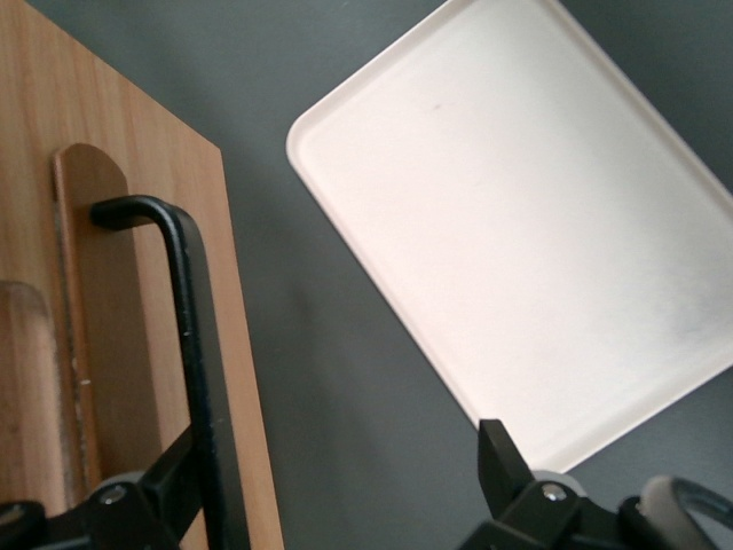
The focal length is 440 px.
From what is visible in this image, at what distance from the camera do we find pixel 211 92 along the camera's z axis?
16.92 inches

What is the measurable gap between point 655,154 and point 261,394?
1.304 ft

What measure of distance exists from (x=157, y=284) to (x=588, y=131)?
1.149 ft

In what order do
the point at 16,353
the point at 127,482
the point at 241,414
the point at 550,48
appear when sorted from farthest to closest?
the point at 550,48
the point at 241,414
the point at 16,353
the point at 127,482

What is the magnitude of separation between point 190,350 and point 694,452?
1.278 ft

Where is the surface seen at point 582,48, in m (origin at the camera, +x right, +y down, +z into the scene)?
(0.179, -0.193, 0.371)

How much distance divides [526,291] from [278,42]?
32.5cm

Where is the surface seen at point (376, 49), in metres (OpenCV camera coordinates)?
(0.004, -0.207, 0.403)

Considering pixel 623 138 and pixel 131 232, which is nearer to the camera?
pixel 131 232

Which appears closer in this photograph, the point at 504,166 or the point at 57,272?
the point at 57,272

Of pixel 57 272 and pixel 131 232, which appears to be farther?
pixel 131 232

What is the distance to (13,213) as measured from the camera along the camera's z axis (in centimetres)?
13.2

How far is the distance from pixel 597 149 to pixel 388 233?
0.187m

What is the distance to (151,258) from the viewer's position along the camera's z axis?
0.599 ft

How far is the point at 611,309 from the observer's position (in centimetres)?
35.7

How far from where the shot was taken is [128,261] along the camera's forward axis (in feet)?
0.548

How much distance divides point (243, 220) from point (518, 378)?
286mm

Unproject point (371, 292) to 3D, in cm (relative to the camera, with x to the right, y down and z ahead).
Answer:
(0.0, 1.5, 39.4)

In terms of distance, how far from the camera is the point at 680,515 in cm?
8.6

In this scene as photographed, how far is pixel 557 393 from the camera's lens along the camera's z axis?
1.186 ft

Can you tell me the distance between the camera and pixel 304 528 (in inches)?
15.52

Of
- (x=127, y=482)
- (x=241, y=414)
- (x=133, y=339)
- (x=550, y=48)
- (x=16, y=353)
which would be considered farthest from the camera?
(x=550, y=48)

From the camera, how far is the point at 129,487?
101 mm
